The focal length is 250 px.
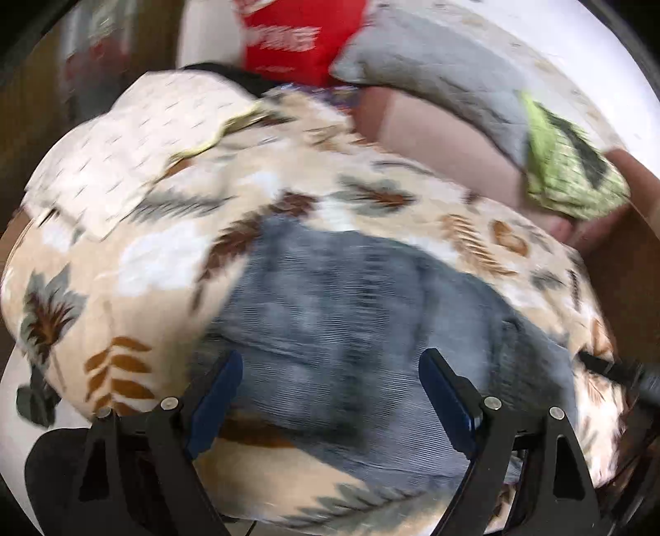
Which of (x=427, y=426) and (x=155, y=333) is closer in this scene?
(x=427, y=426)

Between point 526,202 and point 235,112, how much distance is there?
770 mm

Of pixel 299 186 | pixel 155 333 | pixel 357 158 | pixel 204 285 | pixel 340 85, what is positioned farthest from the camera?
pixel 340 85

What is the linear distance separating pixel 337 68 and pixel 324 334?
65.6cm

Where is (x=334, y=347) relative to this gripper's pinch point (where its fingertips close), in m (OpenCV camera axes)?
(0.004, 0.008, 0.033)

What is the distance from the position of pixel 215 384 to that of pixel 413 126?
684 mm

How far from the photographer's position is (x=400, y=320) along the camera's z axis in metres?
0.18

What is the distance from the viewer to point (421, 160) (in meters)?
0.58

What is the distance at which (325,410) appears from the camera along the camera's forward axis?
136 millimetres

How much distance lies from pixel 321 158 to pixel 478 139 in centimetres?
45.0

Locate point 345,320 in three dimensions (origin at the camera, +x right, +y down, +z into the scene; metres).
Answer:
(0.012, 0.026, 0.175)

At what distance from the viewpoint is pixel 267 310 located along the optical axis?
17.5 cm

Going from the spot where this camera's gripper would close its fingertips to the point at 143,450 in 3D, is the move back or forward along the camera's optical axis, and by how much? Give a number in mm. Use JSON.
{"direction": "back", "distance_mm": 79}

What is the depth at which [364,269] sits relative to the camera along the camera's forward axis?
199mm

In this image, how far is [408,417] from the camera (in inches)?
5.56

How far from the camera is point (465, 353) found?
0.19m

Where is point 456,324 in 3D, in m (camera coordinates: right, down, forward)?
(0.111, 0.035, 0.199)

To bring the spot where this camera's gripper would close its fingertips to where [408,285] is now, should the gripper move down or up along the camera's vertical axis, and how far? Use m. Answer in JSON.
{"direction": "up", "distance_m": 0.033}

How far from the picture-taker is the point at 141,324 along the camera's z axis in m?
0.16

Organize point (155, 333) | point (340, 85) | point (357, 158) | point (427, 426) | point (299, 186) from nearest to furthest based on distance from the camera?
point (427, 426) < point (155, 333) < point (299, 186) < point (357, 158) < point (340, 85)

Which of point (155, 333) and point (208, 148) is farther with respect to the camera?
point (208, 148)

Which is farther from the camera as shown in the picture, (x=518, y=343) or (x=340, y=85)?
(x=340, y=85)

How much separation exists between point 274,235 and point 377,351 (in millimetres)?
132

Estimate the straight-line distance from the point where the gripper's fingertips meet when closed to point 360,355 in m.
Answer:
0.04

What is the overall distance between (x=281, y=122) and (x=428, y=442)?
610mm

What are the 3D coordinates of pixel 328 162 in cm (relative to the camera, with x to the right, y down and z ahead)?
(-0.1, -21.2, 40.9)

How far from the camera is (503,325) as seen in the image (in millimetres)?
231
